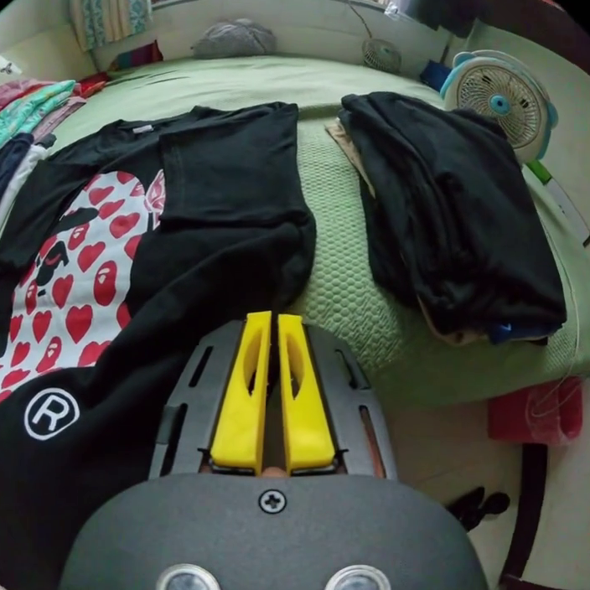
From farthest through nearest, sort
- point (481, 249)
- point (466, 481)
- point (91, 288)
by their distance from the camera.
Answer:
point (466, 481)
point (91, 288)
point (481, 249)

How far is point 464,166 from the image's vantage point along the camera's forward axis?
0.169 metres

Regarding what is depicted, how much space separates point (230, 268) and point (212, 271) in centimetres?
1.3

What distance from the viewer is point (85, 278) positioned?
0.168m

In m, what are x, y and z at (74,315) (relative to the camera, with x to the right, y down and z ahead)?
(-0.200, 0.012, 0.155)

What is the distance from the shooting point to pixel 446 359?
178 mm

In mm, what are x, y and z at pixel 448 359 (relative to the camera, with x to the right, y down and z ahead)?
(138, 53, 178)

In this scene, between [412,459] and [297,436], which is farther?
[412,459]

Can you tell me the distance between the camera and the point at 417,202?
0.503 ft

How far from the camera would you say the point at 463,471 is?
473mm

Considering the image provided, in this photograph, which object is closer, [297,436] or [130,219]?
[297,436]

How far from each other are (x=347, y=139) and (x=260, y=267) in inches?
9.11

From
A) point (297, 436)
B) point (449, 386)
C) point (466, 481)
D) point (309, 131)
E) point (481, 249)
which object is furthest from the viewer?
point (466, 481)

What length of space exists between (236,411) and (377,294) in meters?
0.146

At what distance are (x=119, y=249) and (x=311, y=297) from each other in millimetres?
182

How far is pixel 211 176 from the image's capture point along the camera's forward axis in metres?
0.233

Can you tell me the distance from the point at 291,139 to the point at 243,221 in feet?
0.519

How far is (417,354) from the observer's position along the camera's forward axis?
0.577 ft

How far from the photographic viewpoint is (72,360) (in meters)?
0.137

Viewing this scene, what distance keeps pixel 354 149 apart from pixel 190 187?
0.628ft

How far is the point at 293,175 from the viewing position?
0.237 metres

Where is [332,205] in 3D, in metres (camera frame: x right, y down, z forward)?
(0.036, -0.087, 0.222)

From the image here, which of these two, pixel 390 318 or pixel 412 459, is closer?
pixel 390 318
